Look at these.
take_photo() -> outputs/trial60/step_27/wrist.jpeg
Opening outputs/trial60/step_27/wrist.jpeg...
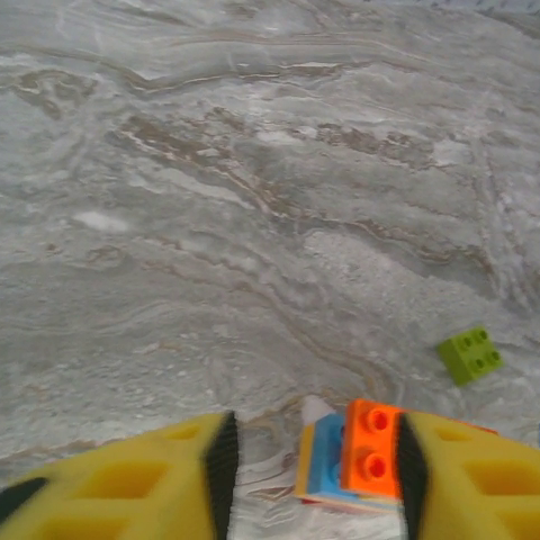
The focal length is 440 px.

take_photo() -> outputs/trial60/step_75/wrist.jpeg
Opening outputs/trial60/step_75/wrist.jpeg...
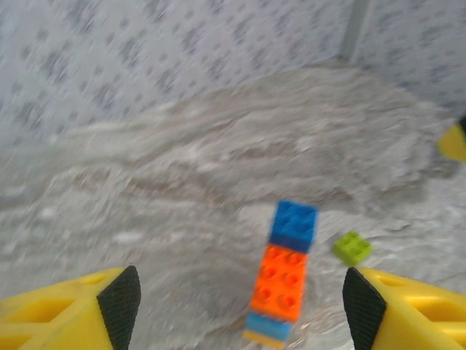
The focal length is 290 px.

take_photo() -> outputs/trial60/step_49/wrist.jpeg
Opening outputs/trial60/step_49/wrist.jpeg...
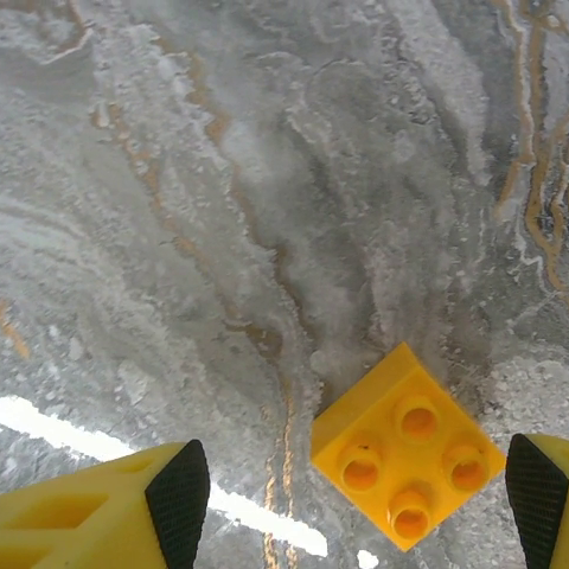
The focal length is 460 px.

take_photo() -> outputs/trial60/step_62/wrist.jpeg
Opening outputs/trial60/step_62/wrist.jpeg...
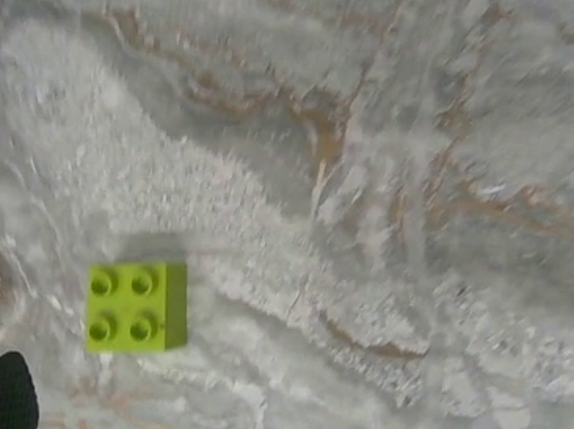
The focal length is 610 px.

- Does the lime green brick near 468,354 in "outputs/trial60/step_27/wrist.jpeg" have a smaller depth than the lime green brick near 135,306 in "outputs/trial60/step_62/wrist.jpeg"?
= No.
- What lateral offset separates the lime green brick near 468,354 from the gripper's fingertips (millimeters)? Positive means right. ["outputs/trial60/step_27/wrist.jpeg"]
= 104
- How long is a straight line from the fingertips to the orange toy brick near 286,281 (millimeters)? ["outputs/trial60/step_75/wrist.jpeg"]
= 115
